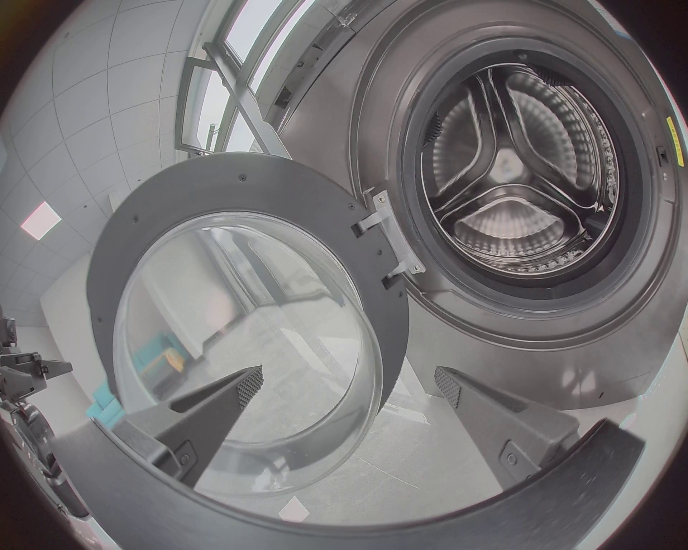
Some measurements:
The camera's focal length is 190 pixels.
> Could you estimate how far the spot at x=323, y=114 is from the camera? I need it in inches.
Roughly 8 in.
> Which is the more faraway one, the spot at x=428, y=432 or the door at pixel x=244, y=186?
The spot at x=428, y=432.
> which one closer to camera, the spot at x=417, y=351 or the spot at x=378, y=162?
The spot at x=378, y=162.
> distance from camera to the spot at x=228, y=187? I need it in inches.
Roughly 6 in.
